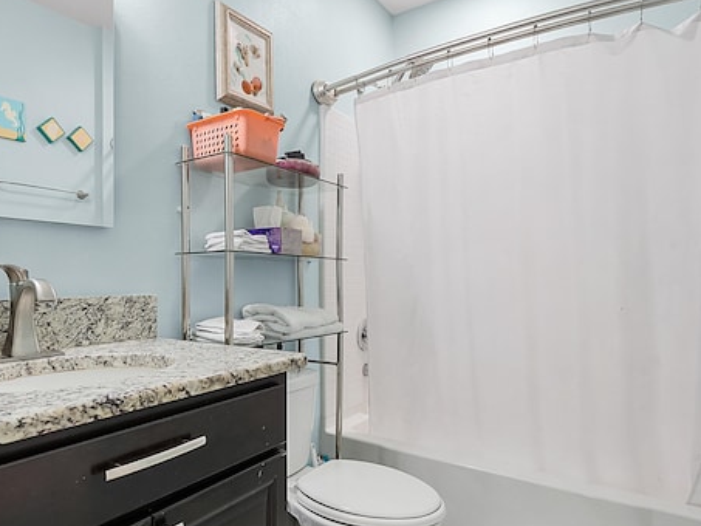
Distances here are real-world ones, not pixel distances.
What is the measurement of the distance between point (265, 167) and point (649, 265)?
4.29 ft

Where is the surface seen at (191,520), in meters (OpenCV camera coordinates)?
(-0.27, 0.44, 0.76)

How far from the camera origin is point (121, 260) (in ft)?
4.30

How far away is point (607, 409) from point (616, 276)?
45cm

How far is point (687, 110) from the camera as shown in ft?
4.99

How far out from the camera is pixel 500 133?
5.88 feet

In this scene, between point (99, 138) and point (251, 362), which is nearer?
point (251, 362)

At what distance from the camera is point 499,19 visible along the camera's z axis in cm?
247

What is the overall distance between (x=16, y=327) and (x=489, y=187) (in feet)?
5.15

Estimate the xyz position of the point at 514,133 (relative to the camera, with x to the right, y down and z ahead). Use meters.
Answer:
(0.60, -0.47, 1.76)

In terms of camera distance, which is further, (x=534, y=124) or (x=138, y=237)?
(x=534, y=124)

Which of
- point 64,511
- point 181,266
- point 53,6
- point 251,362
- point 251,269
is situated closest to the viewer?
point 64,511

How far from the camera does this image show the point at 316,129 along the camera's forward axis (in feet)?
7.17

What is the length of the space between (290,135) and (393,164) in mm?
463

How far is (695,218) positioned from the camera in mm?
1507

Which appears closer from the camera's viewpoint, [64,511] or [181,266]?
[64,511]

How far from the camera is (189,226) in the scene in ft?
4.96

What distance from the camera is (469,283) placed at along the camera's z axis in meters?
1.82

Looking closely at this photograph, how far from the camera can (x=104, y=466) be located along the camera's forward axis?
641 mm

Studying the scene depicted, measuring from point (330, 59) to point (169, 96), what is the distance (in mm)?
1026

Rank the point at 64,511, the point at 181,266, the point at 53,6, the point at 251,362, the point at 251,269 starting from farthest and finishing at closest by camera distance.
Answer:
the point at 251,269 > the point at 181,266 > the point at 53,6 > the point at 251,362 > the point at 64,511

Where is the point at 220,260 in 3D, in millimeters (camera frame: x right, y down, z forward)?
(-467, -6, 1625)

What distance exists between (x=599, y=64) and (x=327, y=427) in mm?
1771
